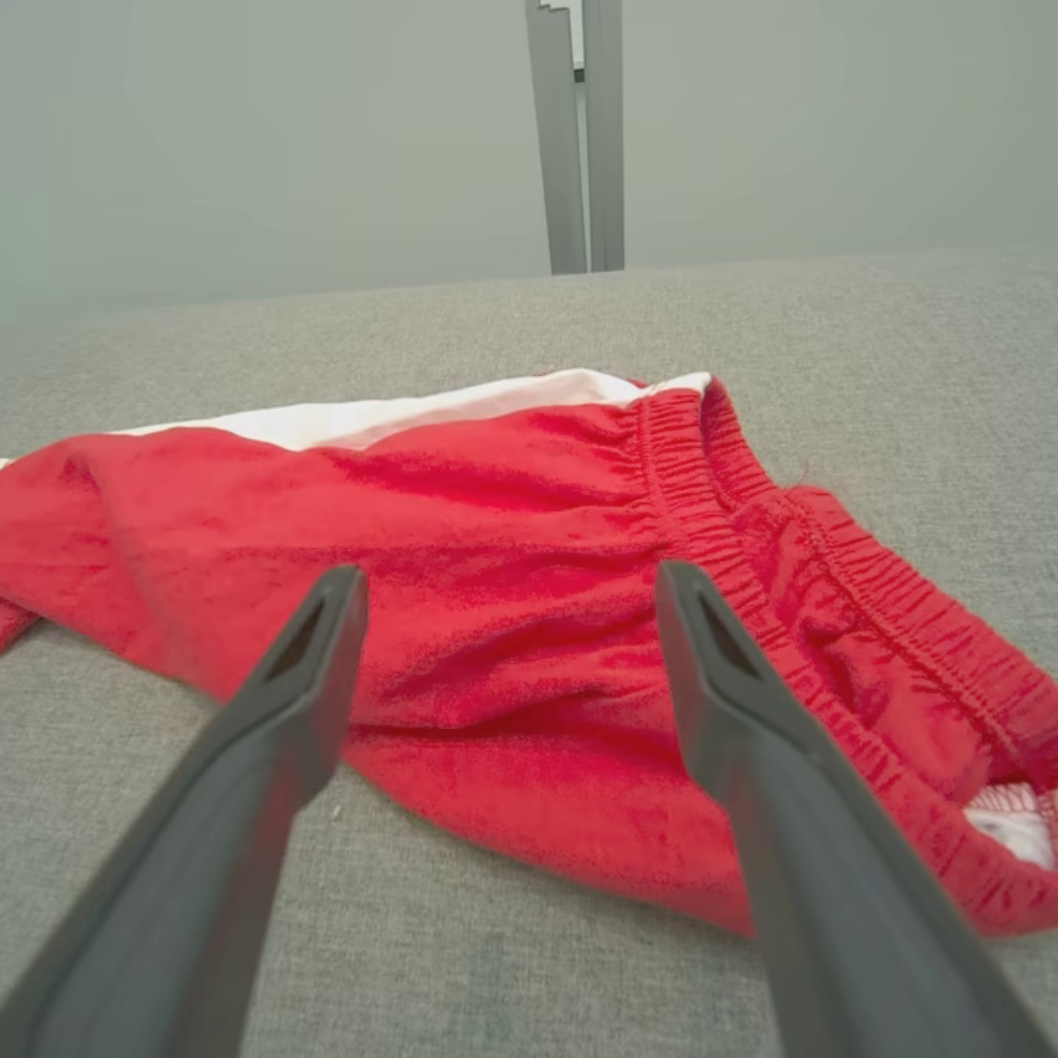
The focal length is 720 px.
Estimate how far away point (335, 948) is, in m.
0.172
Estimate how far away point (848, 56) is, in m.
0.579
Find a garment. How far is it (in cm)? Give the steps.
Pixel: (507, 494)
Edge pixels: (472, 839), (647, 388)
Span in the image = sqrt((647 - 472)**2 + (839 - 388)**2) = 484 px
Real span ~ 13.8 cm
Distance from the camera = focal length * real span / span in the image = 720 * 13.8 / 484 = 20.5 cm
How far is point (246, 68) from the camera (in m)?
0.646
